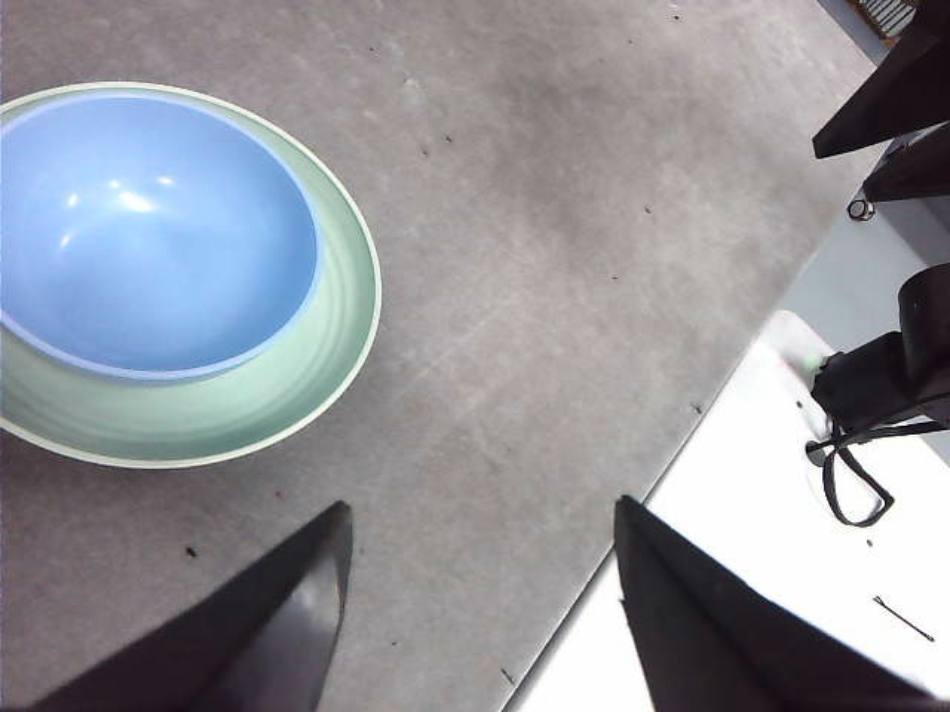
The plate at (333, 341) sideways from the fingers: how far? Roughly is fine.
Left 74 mm
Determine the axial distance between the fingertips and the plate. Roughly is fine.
199 mm
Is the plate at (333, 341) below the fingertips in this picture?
No
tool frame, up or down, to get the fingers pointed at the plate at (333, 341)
Down
